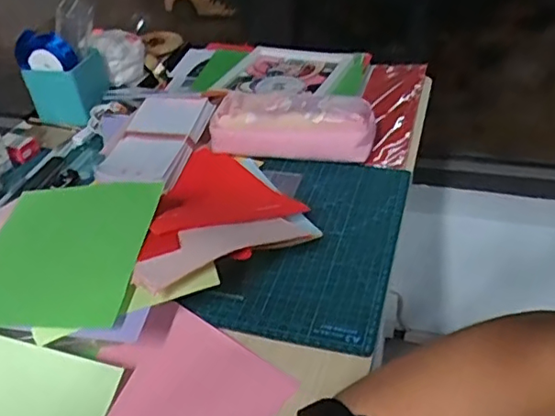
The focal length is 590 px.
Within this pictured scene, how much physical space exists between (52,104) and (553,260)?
3.344 feet

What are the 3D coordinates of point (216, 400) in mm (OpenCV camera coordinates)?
(-50, 159, 485)

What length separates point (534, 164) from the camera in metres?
1.252

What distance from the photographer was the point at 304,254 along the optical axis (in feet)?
2.021

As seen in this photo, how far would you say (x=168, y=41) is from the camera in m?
1.050

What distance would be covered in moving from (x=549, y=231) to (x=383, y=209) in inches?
26.55

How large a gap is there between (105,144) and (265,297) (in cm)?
35.7

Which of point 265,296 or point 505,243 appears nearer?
point 265,296

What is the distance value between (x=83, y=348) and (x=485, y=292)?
102.0 cm

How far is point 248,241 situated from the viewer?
57.2cm

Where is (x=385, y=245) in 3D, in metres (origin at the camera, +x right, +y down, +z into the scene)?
(0.114, 0.039, 0.622)

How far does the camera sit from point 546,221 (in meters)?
1.197

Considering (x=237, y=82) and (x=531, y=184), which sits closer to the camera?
(x=237, y=82)

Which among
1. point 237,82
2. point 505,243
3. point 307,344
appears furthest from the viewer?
point 505,243

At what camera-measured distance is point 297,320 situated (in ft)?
1.809

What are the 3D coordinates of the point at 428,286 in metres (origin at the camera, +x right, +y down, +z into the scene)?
(0.346, 0.179, 1.348)

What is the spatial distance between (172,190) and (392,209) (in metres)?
0.257

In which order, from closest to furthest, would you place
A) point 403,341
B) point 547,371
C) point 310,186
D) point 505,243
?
point 547,371
point 310,186
point 505,243
point 403,341

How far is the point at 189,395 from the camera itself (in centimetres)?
49.2

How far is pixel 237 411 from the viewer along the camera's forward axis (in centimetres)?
47.8

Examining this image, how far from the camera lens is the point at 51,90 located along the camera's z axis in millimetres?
850

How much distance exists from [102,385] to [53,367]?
0.044m

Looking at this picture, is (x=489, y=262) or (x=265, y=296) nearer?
(x=265, y=296)
